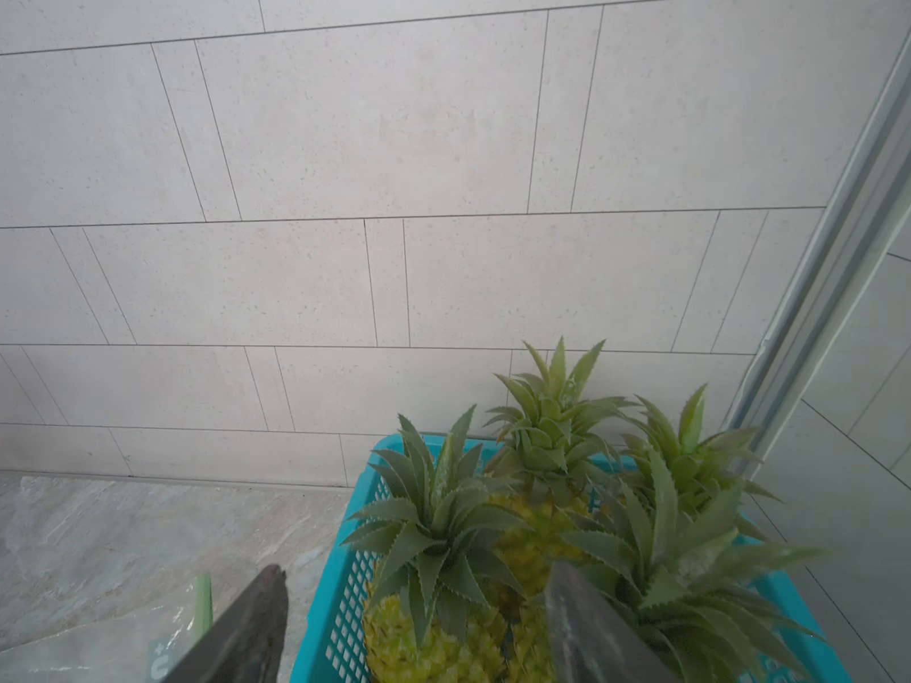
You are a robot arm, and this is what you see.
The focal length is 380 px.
(1) What's the horizontal offset of the teal basket located at (341,614) from the tool tip in this view? Measure in m.
Solution: 0.062 metres left
(2) What forward advance puts the fingertips level with the teal basket located at (341,614)? Measure in m.
Solution: 0.130 metres
